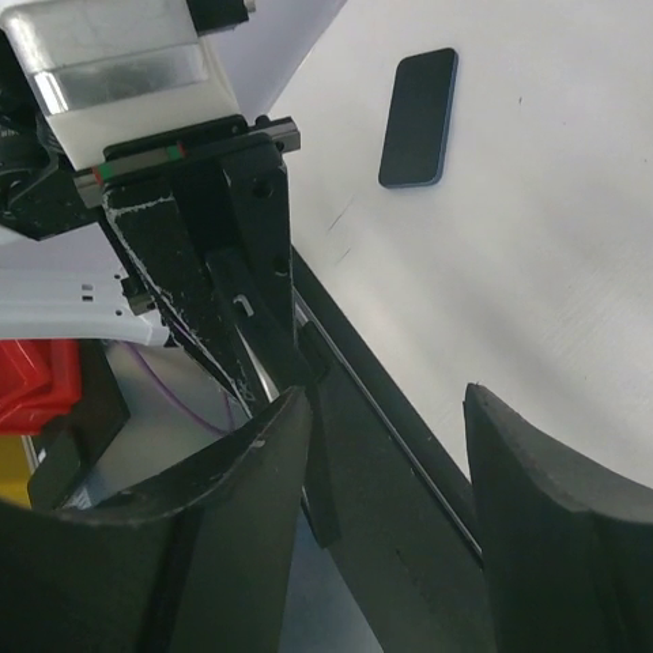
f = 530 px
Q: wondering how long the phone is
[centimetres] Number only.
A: 14.4
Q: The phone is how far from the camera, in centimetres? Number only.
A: 53.6
